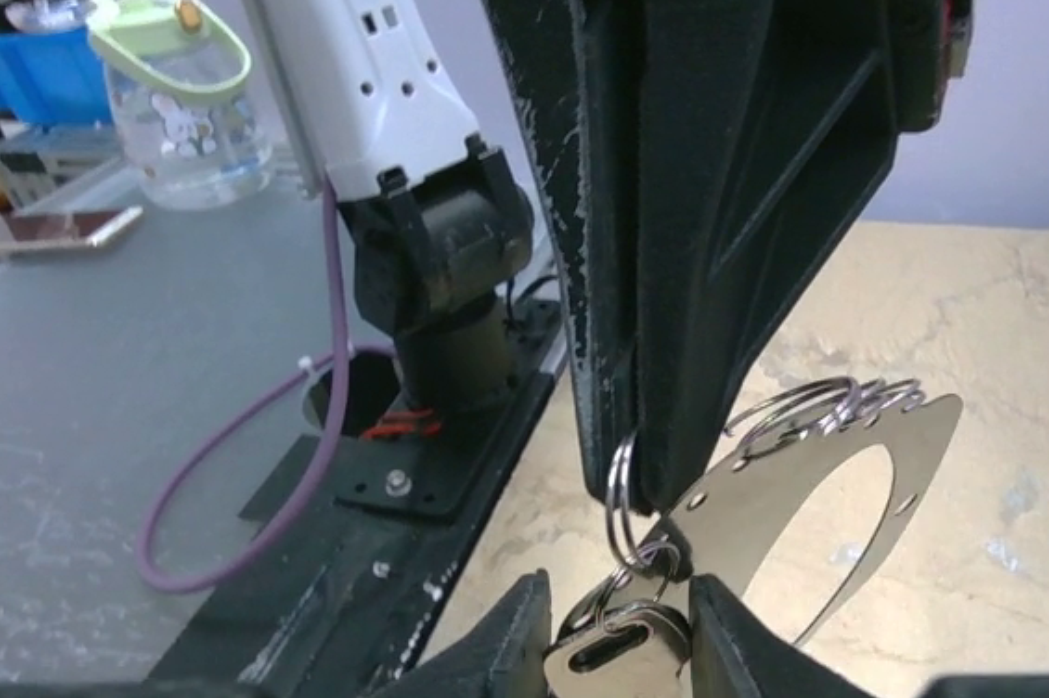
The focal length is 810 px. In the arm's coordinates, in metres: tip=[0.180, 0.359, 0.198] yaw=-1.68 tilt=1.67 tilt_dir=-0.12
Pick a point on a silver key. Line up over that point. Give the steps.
Silver key: at (613, 667)
Going straight down, the gripper lands at: (621, 551)
Error right in the image ≈ -0.002 m
Error up in the image ≈ -0.022 m
Image right, in the arm's axes = (cos(yaw), sin(yaw)) = (cos(-1.68), sin(-1.68)) = (-0.109, -0.994)
Image up, in the arm's axes = (-sin(yaw), cos(yaw)) = (0.994, -0.109)
Move = error right × image right + error up × image up = -0.002 × (-0.109, -0.994) + (-0.022) × (0.994, -0.109) = (-0.022, 0.004) m
Goal = tip + move = (0.180, 0.359) + (-0.022, 0.004) = (0.158, 0.363) m
Length of the move = √((-0.022)² + 0.004²) = 0.022 m
Already lined up (within 0.02 m)? 0.022 ≥ 0.02, so no
